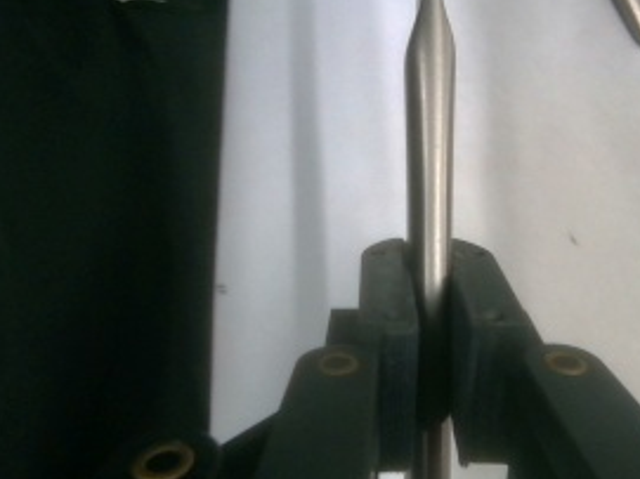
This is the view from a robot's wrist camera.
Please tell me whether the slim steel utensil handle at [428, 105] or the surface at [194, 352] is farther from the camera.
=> The surface at [194, 352] is farther.
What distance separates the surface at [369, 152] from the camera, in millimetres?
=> The surface at [369, 152] sits about 163 mm away.
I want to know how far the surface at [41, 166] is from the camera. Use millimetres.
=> The surface at [41, 166] sits about 181 mm away.
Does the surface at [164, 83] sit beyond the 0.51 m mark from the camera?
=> No
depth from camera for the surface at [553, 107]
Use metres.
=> Depth: 0.166 m.
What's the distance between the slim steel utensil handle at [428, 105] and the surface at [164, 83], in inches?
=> 6.0 in
